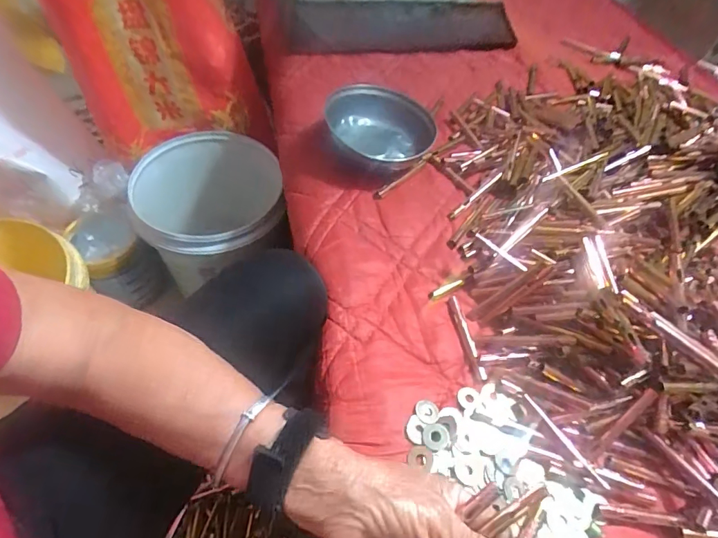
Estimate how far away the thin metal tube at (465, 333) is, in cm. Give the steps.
Edge pixels: (449, 297), (482, 382)
Actual size ≈ 8.9 cm
Apparent size = √((482 − 449)² + (382 − 297)²) = 91 px
Focal length ≈ 430 px
Depth = focal length × actual size / apparent size = 430 × 8.9 / 91 = 42.1 cm
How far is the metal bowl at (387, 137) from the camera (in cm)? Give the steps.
Edge pixels: (327, 131), (437, 131)
Actual size ≈ 14.1 cm
Apparent size = 437 − 327 = 110 px
Depth = focal length × actual size / apparent size = 430 × 14.1 / 110 = 55.1 cm
